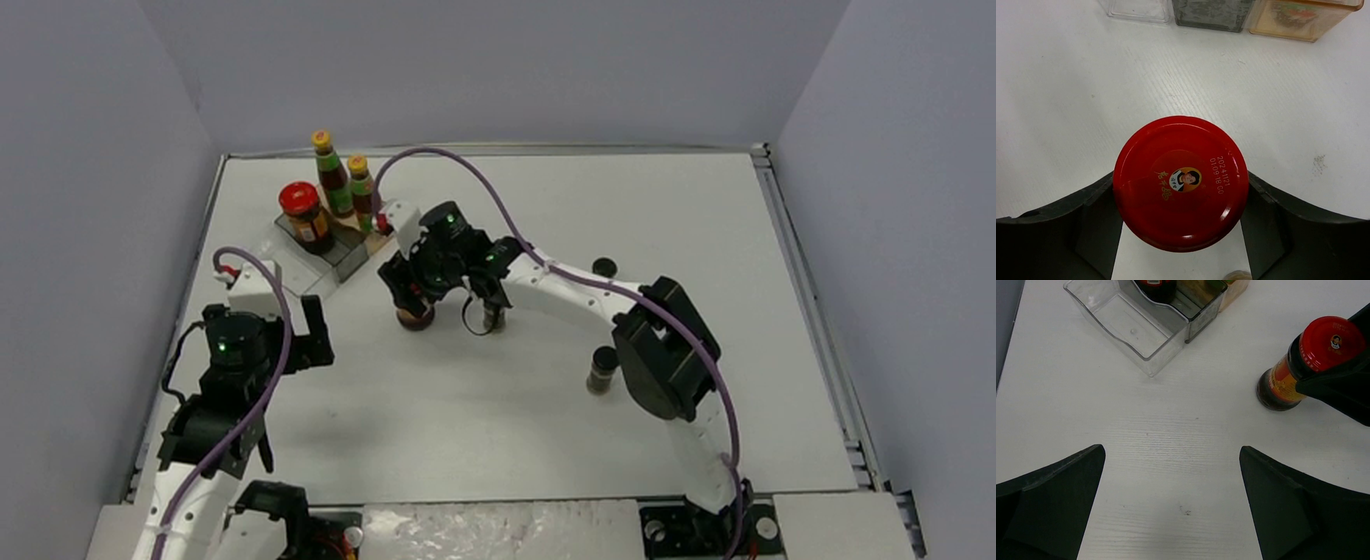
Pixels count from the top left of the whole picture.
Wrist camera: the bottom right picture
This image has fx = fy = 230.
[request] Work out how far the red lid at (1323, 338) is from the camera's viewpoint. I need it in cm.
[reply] Close to 21.4 centimeters.
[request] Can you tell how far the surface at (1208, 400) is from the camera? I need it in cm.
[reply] It's roughly 33.7 centimeters from the lens.
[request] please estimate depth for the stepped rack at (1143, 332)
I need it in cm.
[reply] 35.7 centimeters from the camera.
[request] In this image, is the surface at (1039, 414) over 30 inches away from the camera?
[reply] no
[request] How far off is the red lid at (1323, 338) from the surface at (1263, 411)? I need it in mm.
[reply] 138 millimeters
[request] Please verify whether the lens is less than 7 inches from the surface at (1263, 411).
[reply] no
